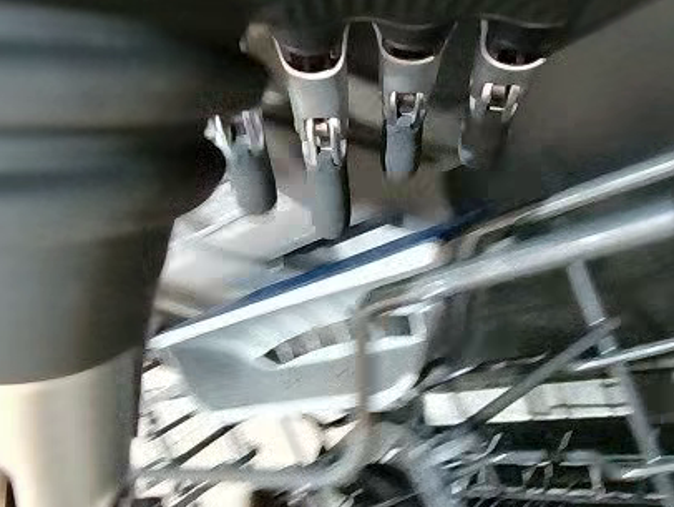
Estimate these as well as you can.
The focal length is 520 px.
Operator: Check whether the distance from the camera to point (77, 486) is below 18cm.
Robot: yes
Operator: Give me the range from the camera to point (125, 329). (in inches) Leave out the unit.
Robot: 3.6
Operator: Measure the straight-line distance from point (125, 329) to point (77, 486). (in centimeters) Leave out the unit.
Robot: 3.8
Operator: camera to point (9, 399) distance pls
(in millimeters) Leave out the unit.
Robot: 84
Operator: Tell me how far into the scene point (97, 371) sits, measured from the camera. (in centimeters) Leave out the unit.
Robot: 9.0
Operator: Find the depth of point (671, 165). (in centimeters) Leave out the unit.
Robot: 15.6
